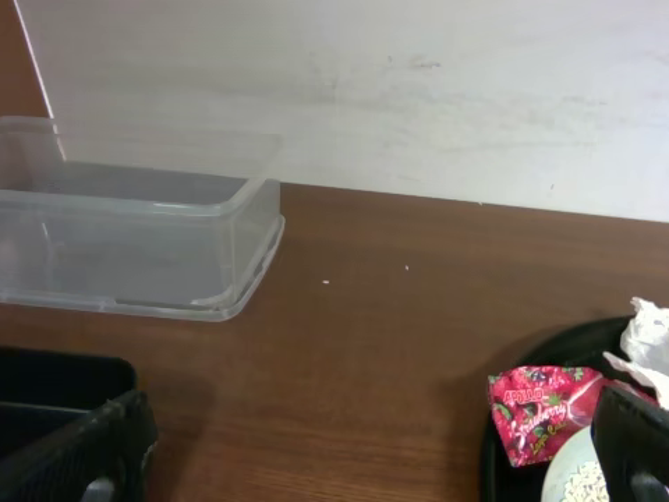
How much left-right adjustment before the fingers are lined up with the red wrapper at (545, 396), in centimetres?
right: 11.2 centimeters

How much does the wrist need to advance for the fingertips to be even with the red wrapper at (545, 396), in centimetres?
~15.7 centimeters

